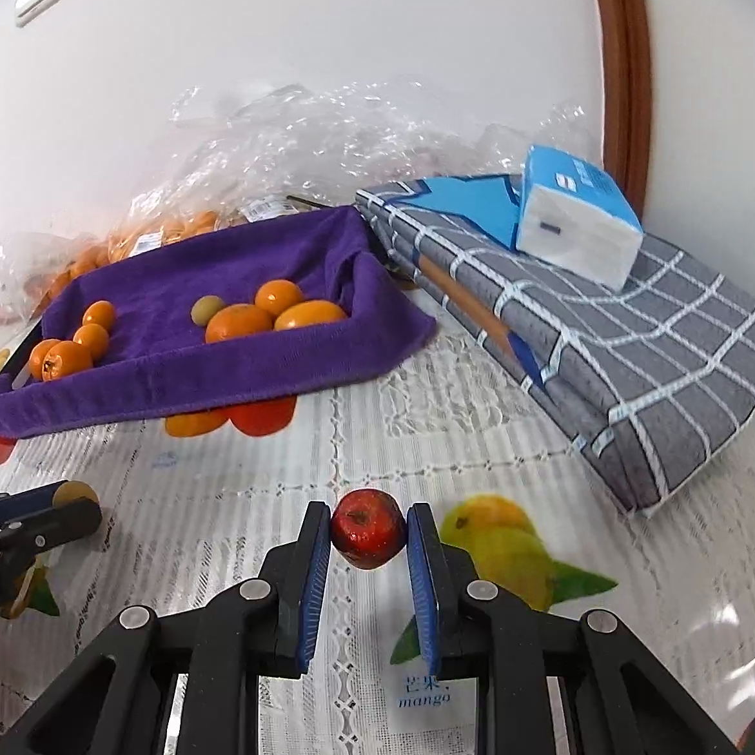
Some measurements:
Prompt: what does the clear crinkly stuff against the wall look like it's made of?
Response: thin clear plastic

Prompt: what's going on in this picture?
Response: a black gripper holds a small red fruit over a table with a patterned cloth, with orange fruits in a purple cloth-lined tray, a grey checked bundle and a tissue pack behind it.

Prompt: The small red fruit at (368, 534): how wide? Use a full sentence.
Response: The span of the small red fruit at (368, 534) from edge to edge is 2.2 cm.

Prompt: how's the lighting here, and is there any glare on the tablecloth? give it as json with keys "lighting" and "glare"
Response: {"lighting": "bright", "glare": true}

